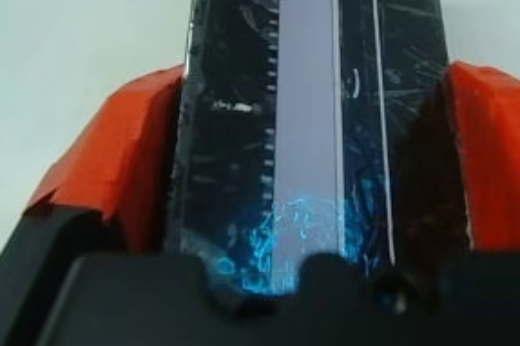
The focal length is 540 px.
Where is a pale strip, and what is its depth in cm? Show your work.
Location: (310, 66)
Opposite edges: (276, 97), (342, 99)
Span in pixels = √((342 − 276)² + (99 − 97)²) = 66 px
True span ≈ 1.3 cm
Distance = focal length × true span / span in pixels = 540 × 1.3 / 66 = 10.6 cm
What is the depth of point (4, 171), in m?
0.132
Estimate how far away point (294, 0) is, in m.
0.120
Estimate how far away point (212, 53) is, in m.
0.109
